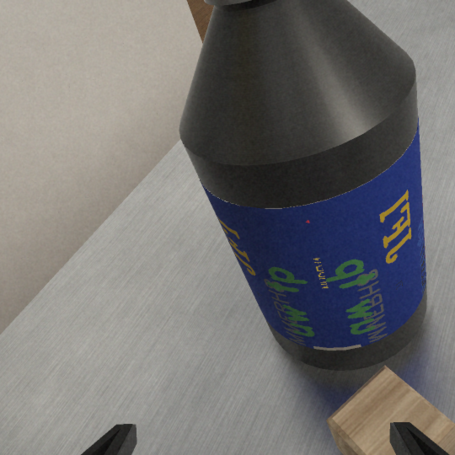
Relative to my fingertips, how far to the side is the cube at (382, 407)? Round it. Right 4 cm
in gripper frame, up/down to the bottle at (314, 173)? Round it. Up 6 cm
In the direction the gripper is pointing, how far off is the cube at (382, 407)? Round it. About 3 cm
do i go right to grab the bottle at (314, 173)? Yes
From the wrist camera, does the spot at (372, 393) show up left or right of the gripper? Right
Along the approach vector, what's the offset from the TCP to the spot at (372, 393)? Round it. About 4 cm
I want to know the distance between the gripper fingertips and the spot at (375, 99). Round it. About 8 cm
